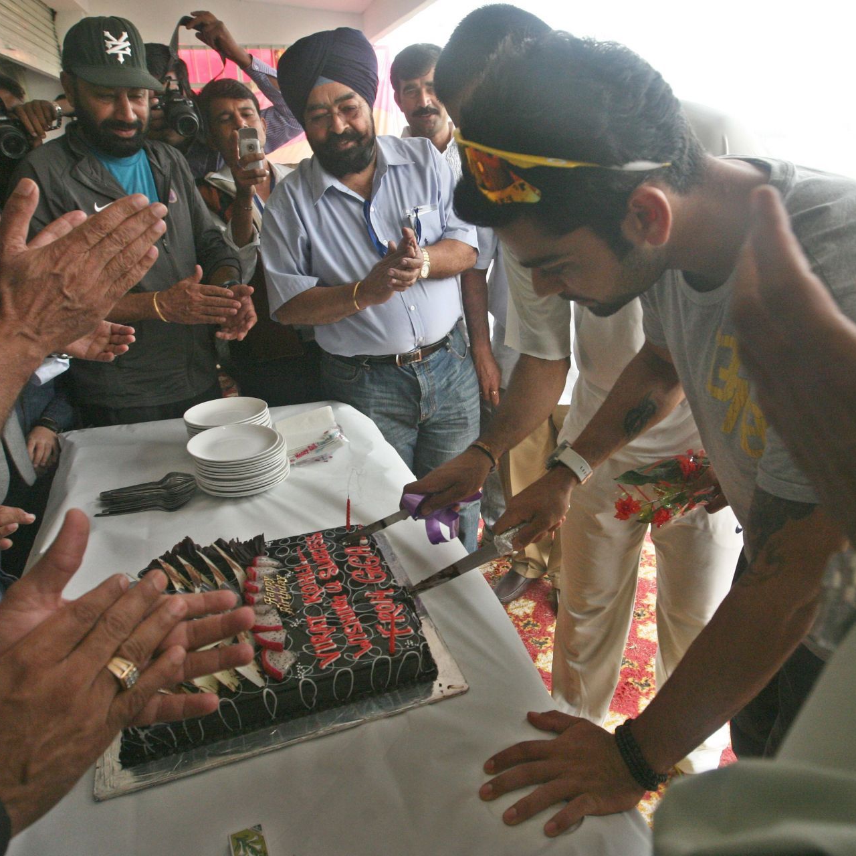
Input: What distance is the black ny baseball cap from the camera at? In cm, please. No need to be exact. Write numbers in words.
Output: one hundred twenty-eight centimetres
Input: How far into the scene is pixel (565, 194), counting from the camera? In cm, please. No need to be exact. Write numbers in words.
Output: sixty centimetres
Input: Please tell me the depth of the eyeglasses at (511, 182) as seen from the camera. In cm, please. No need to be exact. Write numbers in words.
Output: sixty-two centimetres
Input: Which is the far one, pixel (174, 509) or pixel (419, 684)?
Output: pixel (174, 509)
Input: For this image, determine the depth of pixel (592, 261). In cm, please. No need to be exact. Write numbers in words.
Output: sixty-four centimetres
